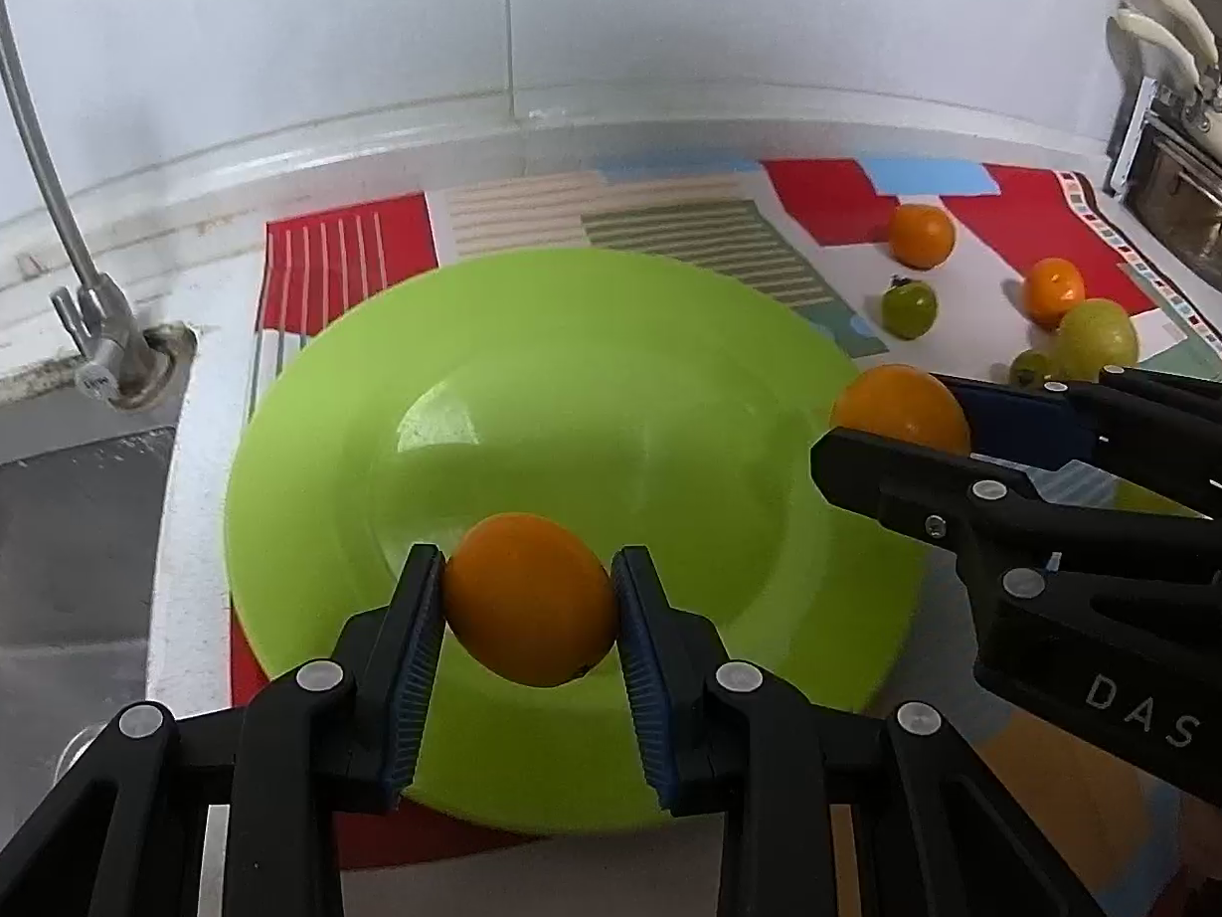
lens-to-green plate seen at (625, 398) distance ... 21.7 cm
required jaw opening for the round orange fruit seen at (526, 600) ... 3.4 cm
